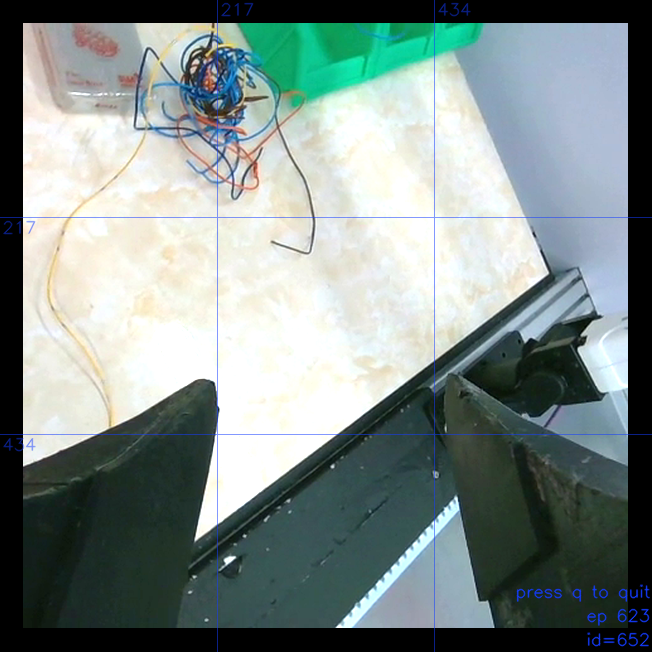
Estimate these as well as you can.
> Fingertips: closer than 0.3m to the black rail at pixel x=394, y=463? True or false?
False.
